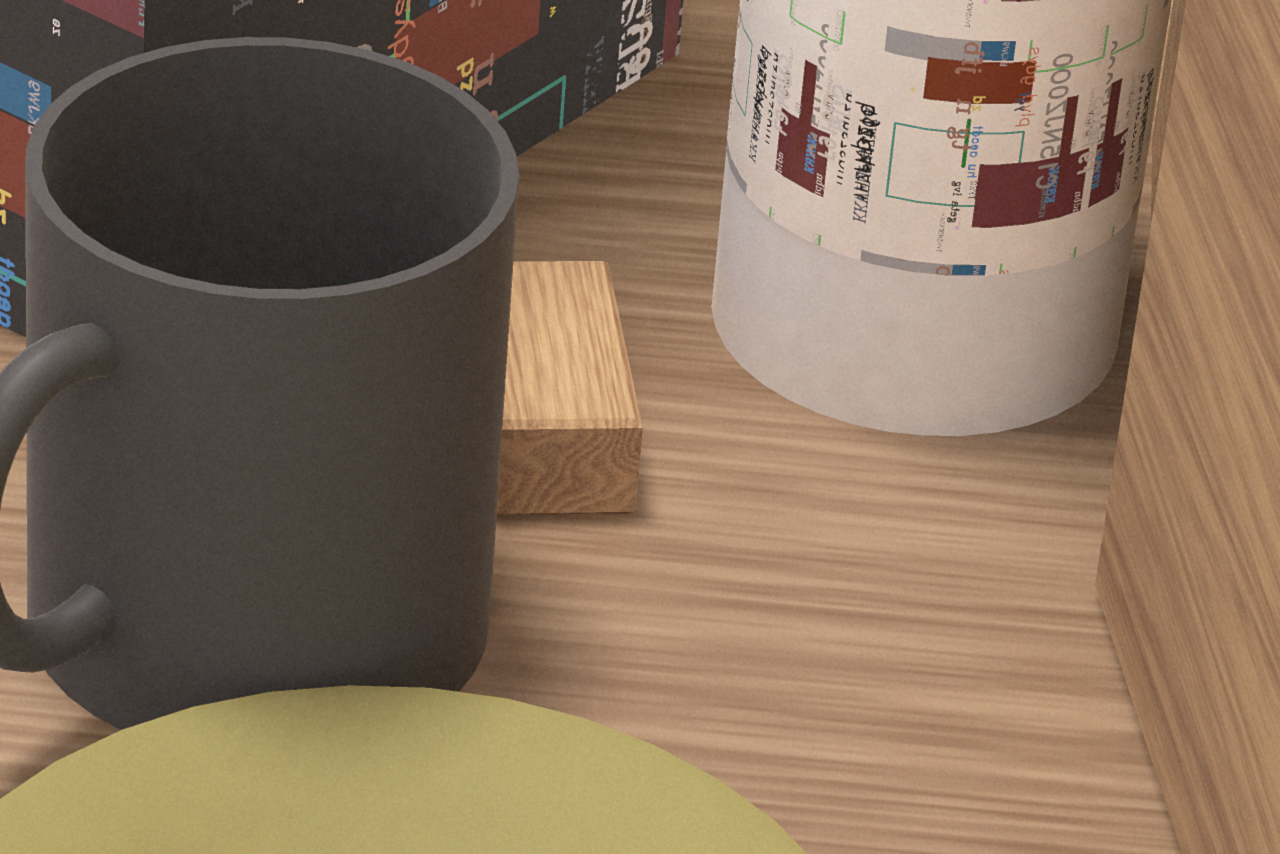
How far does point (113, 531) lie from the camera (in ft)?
2.863

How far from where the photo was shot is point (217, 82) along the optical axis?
2.976 ft

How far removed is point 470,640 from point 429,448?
0.187 feet

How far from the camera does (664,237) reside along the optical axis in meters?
1.051

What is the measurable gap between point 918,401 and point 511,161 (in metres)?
0.147

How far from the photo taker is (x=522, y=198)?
3.478 ft

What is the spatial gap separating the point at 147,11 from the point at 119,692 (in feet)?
0.451

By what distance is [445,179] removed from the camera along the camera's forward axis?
0.905 metres

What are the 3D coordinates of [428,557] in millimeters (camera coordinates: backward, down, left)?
(-884, 24, 39)

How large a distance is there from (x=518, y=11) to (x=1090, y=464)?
0.166 m

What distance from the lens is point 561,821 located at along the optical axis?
0.865 meters

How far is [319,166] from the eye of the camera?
0.920 meters

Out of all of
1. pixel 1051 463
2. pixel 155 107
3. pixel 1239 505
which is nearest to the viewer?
pixel 1239 505

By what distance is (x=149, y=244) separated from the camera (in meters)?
0.921

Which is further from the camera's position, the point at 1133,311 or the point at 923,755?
the point at 1133,311

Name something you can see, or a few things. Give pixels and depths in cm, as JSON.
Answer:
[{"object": "mug", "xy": [252, 412], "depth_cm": 84.8}]

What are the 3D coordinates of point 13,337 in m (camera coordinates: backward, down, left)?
(-1.002, -0.019, 0.131)

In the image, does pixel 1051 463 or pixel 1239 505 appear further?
pixel 1051 463
